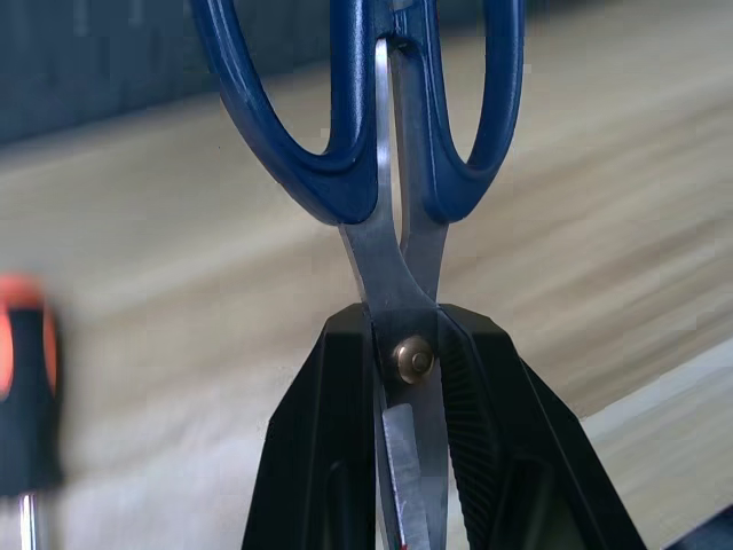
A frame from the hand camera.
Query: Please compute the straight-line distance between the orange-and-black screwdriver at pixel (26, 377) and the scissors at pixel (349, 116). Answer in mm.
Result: 171
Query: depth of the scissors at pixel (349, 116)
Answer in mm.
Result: 86
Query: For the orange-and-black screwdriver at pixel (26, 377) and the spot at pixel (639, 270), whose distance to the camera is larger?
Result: spot at pixel (639, 270)
